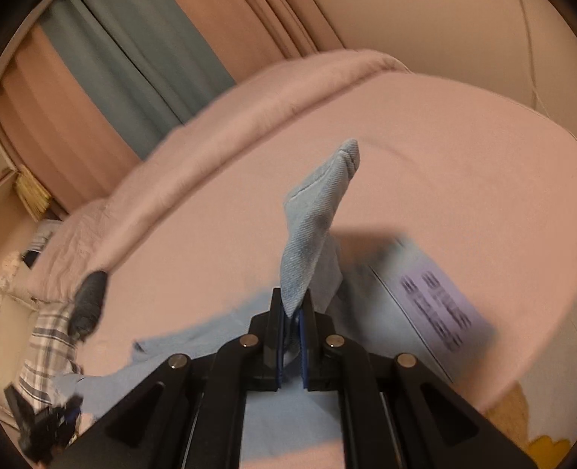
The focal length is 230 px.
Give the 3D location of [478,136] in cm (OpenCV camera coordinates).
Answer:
(29.7, -15.6, 24.7)

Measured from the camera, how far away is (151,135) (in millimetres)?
1126

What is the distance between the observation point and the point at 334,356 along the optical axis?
72 mm

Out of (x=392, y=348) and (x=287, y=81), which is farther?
(x=287, y=81)

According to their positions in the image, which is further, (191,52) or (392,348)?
(191,52)

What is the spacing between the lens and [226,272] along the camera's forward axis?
1.122 feet

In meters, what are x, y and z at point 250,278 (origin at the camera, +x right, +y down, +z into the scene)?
(-0.052, 0.060, 0.309)

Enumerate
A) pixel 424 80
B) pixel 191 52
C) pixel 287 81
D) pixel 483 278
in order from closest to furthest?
pixel 483 278, pixel 424 80, pixel 287 81, pixel 191 52

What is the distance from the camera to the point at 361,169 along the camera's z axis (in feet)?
1.078

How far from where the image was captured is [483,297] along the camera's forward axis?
0.146 meters

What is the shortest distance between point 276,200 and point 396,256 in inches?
9.02

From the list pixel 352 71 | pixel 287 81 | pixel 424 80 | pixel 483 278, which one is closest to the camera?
pixel 483 278

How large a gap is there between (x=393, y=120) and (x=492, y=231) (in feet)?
0.966

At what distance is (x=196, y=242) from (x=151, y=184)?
0.484 metres

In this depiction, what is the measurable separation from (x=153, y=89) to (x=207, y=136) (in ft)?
2.480

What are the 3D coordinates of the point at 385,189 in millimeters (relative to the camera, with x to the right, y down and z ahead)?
(127, -60, 281)

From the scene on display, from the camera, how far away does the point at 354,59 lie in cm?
53.5

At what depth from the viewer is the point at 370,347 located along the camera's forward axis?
0.575 ft

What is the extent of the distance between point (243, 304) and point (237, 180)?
1.067 feet

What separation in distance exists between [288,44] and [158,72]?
0.752 m

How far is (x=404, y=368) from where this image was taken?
60mm

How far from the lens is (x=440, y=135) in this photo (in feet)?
0.947

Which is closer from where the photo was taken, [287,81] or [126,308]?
[126,308]
